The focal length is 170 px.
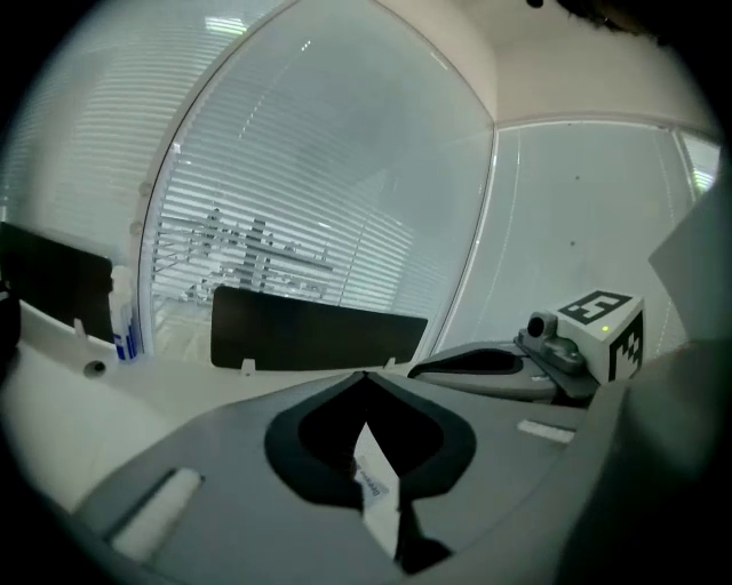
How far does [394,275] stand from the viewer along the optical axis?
612 mm

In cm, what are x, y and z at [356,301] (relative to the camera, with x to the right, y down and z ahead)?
(-3.2, 3.6, 55.5)

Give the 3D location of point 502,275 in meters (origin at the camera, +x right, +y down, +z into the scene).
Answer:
(0.661, -0.068, 0.710)

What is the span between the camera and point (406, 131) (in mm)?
457

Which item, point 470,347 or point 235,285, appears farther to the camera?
point 235,285

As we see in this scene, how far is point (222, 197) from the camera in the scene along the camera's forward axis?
291 mm

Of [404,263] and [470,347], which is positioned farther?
[404,263]

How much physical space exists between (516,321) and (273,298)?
945 millimetres

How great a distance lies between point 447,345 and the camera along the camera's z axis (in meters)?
0.888

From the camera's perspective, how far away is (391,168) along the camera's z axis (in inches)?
18.85

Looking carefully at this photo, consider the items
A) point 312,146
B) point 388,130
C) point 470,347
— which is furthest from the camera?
point 388,130

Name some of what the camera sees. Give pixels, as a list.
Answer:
- pack (374, 483)

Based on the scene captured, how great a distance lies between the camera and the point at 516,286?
65.1cm

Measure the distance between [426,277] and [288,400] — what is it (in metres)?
0.714

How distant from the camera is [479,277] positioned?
2.631 ft

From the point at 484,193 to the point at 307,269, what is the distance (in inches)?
39.87

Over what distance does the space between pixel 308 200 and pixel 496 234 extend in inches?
35.13

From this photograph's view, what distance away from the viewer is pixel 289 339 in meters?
0.444
